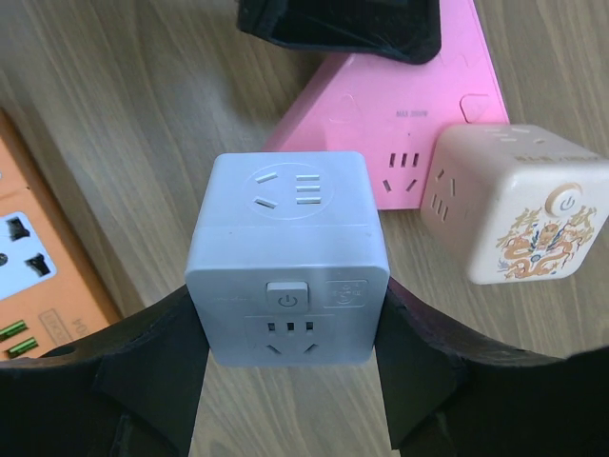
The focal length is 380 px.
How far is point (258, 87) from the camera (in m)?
0.213
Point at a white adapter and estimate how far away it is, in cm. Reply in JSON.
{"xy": [288, 267], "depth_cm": 10.3}
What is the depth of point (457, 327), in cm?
8.8
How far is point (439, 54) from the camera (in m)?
0.165
